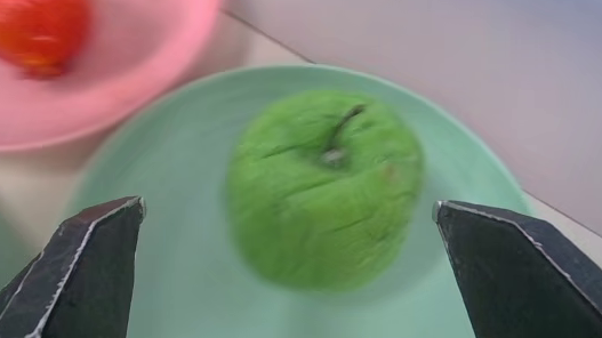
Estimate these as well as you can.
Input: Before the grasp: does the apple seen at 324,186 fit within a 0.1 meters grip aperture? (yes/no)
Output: Yes
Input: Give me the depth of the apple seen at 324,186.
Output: 14.4 centimeters
